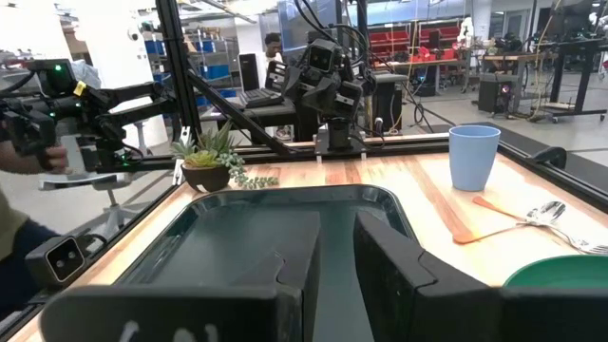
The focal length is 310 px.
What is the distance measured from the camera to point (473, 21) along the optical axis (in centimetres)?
404.0

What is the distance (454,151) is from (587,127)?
392.7cm

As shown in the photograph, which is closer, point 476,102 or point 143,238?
point 143,238

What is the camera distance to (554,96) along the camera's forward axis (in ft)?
12.578

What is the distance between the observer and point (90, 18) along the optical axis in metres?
2.897

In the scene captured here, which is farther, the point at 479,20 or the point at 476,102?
the point at 476,102

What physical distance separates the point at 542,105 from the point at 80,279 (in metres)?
4.882

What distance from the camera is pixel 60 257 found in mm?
390

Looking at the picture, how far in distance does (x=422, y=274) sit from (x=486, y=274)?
34.6 centimetres

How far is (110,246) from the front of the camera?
0.455 m

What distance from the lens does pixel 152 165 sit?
0.773 meters

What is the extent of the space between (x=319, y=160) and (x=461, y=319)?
70.3 centimetres

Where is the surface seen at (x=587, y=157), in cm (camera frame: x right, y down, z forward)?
(242.0, -14.2, 267.2)

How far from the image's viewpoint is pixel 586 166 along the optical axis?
2493mm

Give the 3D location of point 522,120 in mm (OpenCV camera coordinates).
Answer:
(2662, -662, 3824)

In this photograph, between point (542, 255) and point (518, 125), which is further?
point (518, 125)

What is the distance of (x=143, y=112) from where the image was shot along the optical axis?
2.319ft
